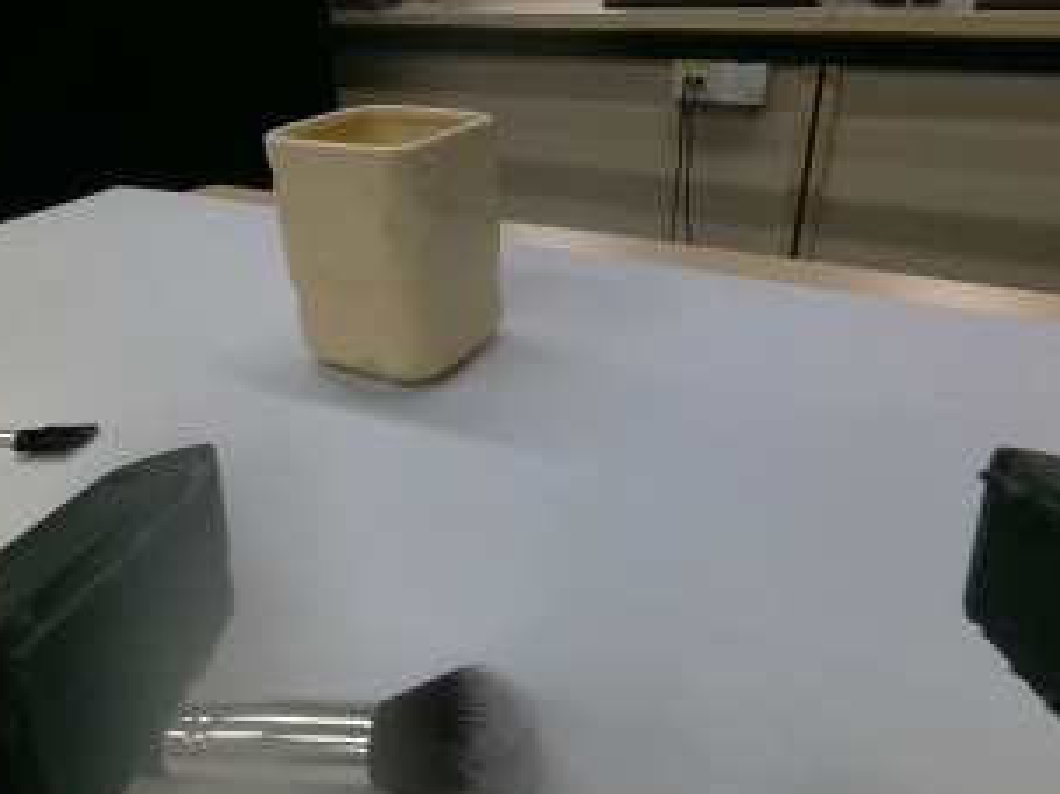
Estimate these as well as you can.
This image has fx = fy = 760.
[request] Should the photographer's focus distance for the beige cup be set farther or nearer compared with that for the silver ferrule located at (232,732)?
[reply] farther
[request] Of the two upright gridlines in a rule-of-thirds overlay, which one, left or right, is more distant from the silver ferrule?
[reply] right
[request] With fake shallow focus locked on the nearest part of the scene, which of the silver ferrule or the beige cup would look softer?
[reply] the beige cup
